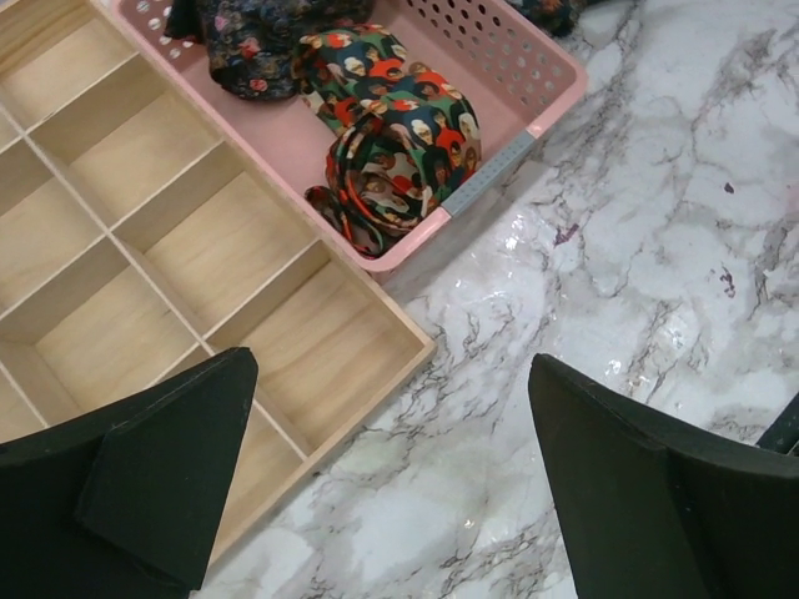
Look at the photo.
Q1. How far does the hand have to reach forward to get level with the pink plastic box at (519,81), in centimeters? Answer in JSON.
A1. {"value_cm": 30.3}

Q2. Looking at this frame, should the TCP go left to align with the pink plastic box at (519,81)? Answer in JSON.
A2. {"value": false}

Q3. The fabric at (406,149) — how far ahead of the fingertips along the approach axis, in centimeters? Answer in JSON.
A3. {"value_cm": 21.5}

